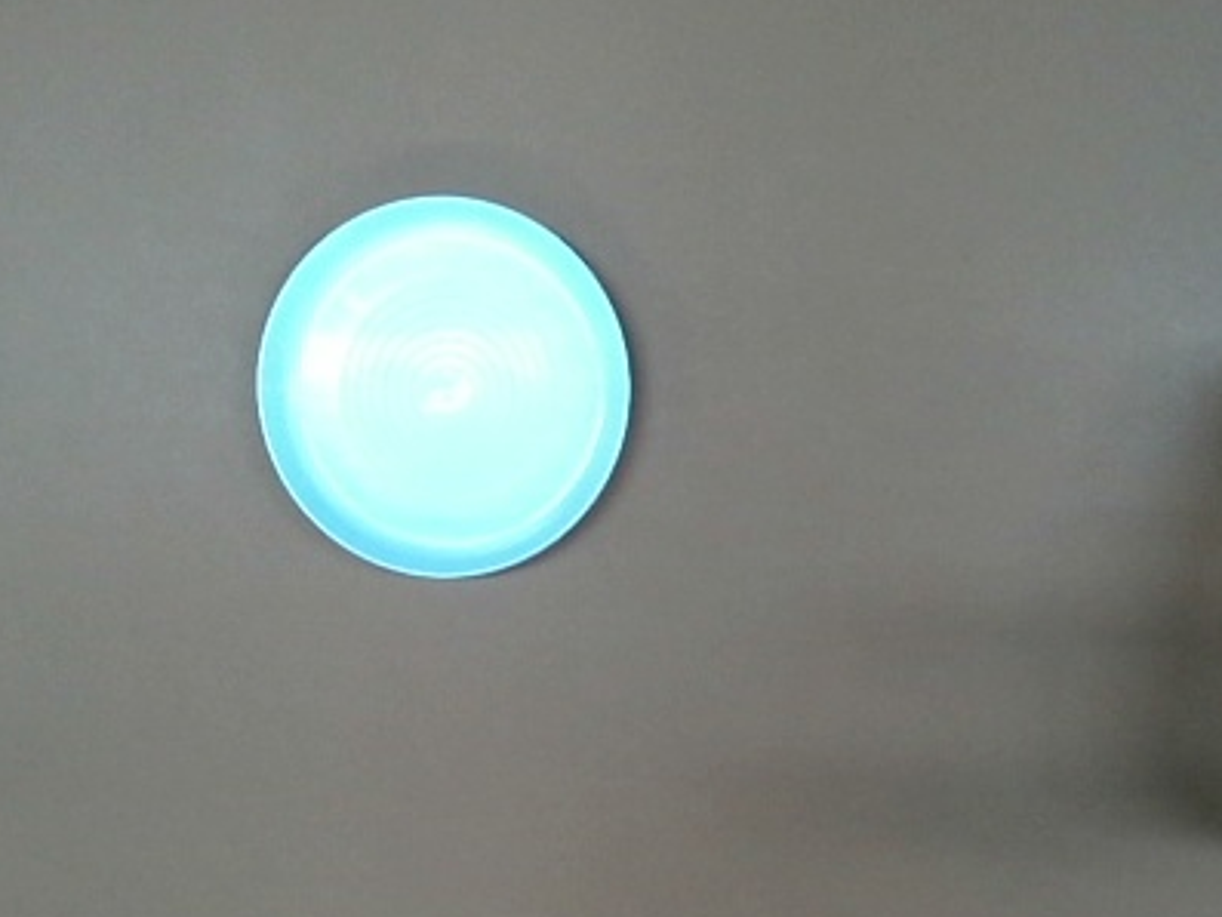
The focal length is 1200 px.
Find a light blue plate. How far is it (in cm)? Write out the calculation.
Position in the image: (444, 386)
Opposite edges: (444, 198), (444, 576)
Size in the image = 576 - 198 = 378 px
True size ≈ 18.5 cm
Distance = focal length × true size / size in the image = 1200 × 18.5 / 378 = 58.7 cm
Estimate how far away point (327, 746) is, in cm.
63.4
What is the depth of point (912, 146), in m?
0.578
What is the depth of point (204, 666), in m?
0.631
